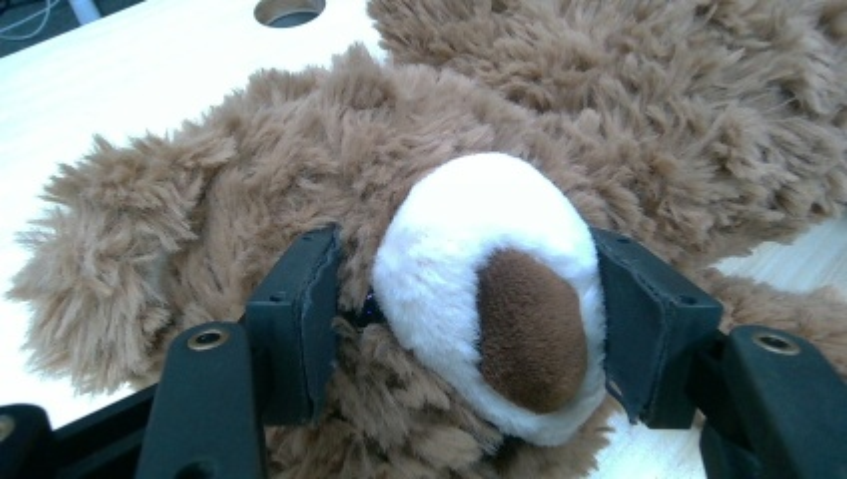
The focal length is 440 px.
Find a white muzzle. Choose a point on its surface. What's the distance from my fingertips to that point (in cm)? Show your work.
Where the fingertips would meet: pixel (461, 267), depth ≈ 11.4 cm
White muzzle: pixel (486, 300), depth ≈ 6.7 cm
Forward = object depth - fingertip depth = 6.7 - 11.4 = -4.7 cm
Right of the fingertips ≈ 0.0 cm
Down from the fingertips ≈ 0.2 cm
Straight-line distance = sqrt(forward^2 + right^2 + down^2) = sqrt((-4.7)^2 + 0.0^2 + 0.2^2) = 4.7 cm
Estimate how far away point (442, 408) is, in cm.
7.1
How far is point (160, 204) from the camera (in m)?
0.081
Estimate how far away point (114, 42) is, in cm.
28.4
